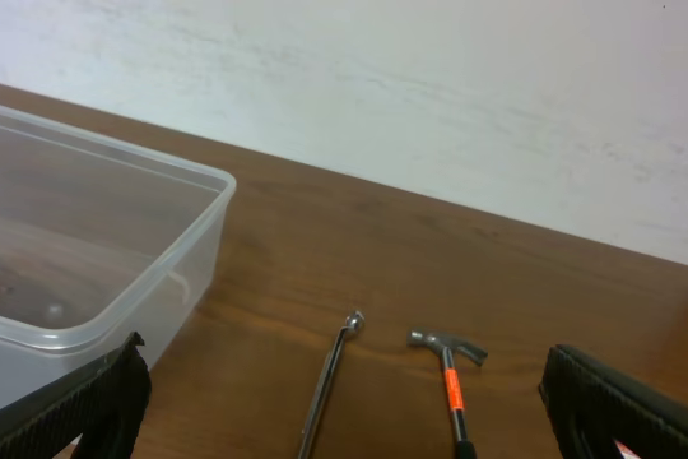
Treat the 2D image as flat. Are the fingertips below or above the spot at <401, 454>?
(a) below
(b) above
b
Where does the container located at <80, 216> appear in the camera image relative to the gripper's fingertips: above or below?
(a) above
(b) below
a
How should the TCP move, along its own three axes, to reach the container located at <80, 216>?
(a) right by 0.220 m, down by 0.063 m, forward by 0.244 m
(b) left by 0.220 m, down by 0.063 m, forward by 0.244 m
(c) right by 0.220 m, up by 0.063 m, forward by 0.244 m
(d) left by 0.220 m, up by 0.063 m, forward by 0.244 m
b
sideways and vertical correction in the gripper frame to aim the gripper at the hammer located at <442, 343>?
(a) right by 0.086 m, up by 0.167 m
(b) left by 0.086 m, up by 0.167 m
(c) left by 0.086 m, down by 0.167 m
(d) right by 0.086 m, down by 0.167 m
d
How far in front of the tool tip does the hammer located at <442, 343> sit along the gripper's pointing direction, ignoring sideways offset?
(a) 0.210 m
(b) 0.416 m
a
